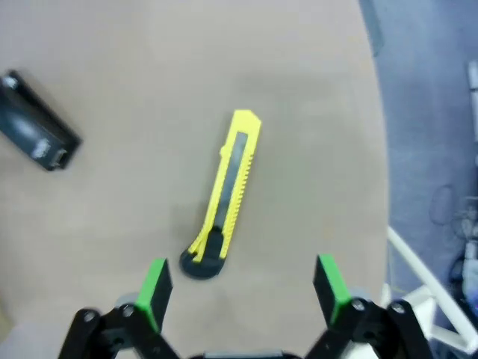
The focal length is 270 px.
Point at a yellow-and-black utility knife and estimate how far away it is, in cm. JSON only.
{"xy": [225, 197], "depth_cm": 21.8}
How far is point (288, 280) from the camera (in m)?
0.243
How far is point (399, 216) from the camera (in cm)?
127.3
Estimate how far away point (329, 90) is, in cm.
21.4
